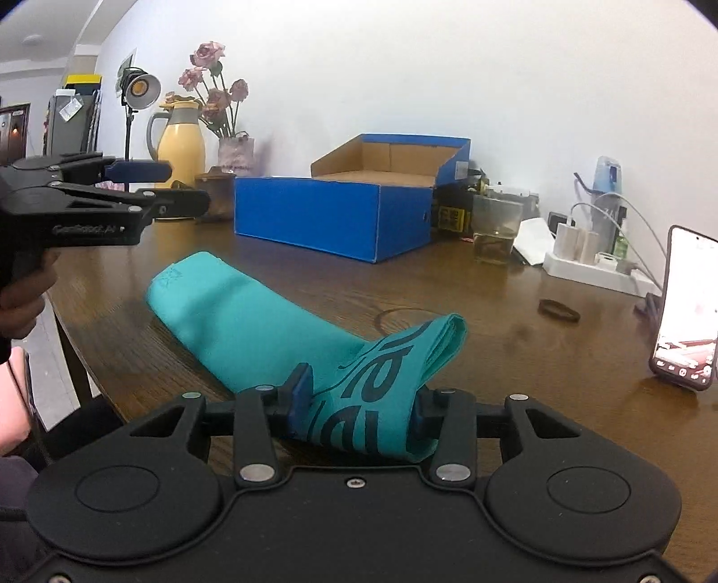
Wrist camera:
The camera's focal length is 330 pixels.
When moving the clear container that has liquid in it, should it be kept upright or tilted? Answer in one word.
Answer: Upright
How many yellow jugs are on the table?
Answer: One yellow jug
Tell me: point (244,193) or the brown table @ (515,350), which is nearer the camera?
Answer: the brown table @ (515,350)
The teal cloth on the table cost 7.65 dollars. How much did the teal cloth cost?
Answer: The teal cloth cost 7.65 dollars.
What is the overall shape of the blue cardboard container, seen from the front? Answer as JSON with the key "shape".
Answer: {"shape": "rectangular"}
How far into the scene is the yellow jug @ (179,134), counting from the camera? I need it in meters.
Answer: 0.666 m
